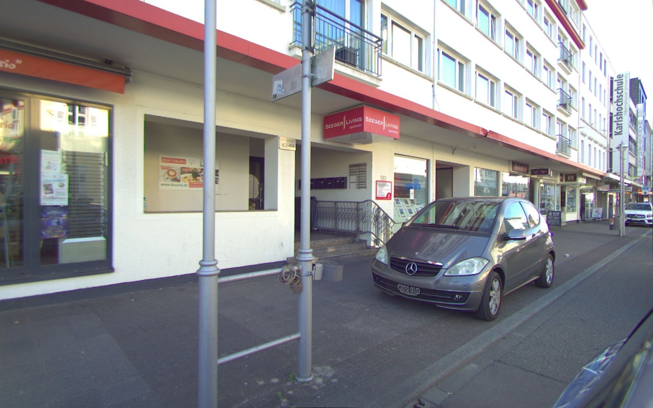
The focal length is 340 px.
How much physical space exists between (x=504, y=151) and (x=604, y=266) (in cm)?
667

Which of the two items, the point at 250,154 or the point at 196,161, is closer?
the point at 196,161

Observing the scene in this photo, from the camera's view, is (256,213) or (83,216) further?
(256,213)

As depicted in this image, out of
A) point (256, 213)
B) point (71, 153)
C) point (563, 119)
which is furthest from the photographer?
point (563, 119)

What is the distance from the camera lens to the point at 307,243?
8157 mm

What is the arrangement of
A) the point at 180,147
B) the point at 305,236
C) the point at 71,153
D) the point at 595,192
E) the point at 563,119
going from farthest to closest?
the point at 595,192 > the point at 563,119 > the point at 305,236 > the point at 180,147 > the point at 71,153

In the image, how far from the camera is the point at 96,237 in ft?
16.4

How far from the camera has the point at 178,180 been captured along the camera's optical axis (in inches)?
299

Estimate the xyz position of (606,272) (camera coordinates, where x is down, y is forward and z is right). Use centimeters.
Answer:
(153, 738, 622)

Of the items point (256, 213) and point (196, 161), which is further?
point (196, 161)

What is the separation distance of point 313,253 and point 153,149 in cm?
412

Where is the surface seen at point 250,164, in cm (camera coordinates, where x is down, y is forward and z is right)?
(-88, 872, -185)

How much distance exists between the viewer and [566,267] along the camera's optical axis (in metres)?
7.69

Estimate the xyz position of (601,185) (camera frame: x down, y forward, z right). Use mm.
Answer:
(-1144, 26626, 22057)

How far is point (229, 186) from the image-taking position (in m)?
8.39

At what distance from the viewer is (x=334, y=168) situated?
10.2m

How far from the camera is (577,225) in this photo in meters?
21.0

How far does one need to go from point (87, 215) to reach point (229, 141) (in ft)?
13.1

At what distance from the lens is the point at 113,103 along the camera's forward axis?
16.5 feet

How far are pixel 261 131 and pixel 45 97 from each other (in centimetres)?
333

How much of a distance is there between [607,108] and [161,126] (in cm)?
4092

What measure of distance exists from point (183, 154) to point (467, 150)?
10104 mm

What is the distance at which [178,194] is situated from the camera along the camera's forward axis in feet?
24.9
